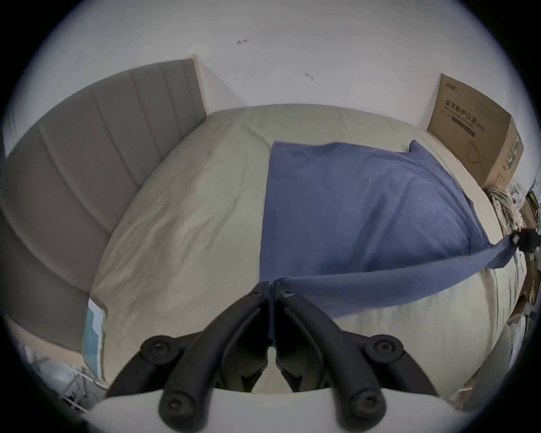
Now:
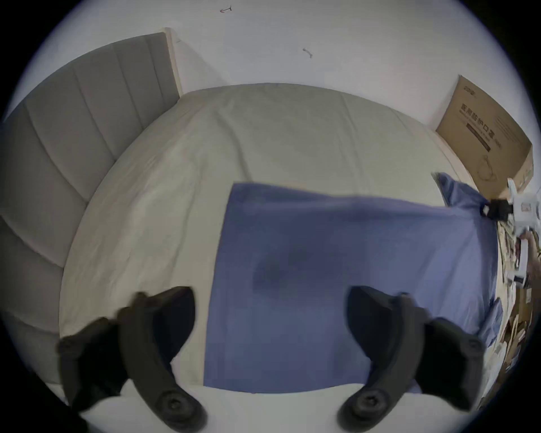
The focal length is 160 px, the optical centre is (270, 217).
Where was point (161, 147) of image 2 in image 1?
[208, 147]
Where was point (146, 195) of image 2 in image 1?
[206, 172]
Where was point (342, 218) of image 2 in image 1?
[338, 177]
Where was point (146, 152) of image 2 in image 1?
[195, 150]
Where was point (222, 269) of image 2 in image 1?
[270, 200]
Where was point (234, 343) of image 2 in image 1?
[280, 238]
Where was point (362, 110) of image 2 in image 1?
[354, 119]
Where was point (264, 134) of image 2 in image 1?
[284, 138]
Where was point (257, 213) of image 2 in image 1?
[287, 175]
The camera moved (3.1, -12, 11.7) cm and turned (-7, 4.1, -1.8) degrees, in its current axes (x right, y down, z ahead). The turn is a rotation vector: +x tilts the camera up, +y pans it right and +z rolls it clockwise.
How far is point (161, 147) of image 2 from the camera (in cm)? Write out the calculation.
In image 1: (208, 147)
Lens distortion: too large to triangulate
Depth ≈ 28.7 cm
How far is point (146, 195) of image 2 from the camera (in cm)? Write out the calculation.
In image 1: (206, 172)
Lens distortion: too large to triangulate
Depth ≈ 21.4 cm
